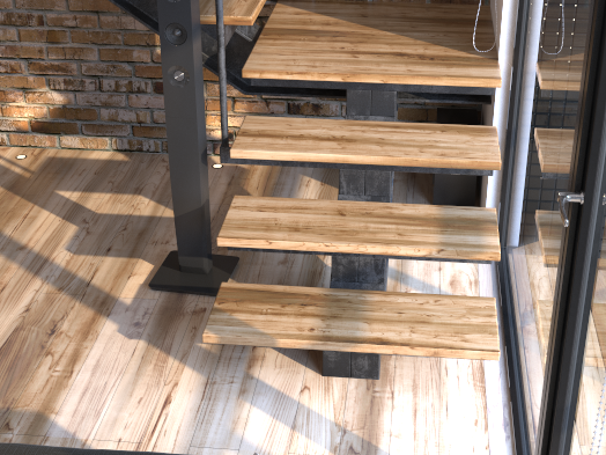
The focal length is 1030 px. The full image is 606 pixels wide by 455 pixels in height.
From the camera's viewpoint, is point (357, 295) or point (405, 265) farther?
point (405, 265)

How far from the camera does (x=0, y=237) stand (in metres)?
4.00

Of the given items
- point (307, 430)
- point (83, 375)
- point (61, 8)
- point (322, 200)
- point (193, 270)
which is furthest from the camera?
point (61, 8)

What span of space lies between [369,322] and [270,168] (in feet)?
5.16

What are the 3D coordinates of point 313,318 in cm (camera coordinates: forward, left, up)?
(315, -3, -28)

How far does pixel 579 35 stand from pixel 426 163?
117 cm

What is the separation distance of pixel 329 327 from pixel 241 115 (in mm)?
1703

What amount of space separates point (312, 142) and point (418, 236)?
492 mm

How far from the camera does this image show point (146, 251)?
3899mm

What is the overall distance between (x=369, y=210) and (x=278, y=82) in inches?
23.2

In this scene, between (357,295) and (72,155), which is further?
(72,155)

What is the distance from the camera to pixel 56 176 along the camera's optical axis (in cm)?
449

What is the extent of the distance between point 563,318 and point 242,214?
142cm

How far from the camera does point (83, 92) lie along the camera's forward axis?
15.1 ft

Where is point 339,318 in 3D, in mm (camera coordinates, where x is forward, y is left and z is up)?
(3144, -112, -280)

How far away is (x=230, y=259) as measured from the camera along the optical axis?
3.80m

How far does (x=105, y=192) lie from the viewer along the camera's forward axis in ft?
14.3

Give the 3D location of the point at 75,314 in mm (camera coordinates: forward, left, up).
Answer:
(3519, 773, -295)

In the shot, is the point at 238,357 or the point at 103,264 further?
the point at 103,264

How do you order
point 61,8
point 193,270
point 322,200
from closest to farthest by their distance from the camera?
point 322,200 → point 193,270 → point 61,8

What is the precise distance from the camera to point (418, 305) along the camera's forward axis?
3.21m

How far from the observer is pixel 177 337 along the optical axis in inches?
134

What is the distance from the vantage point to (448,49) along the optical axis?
12.1 feet
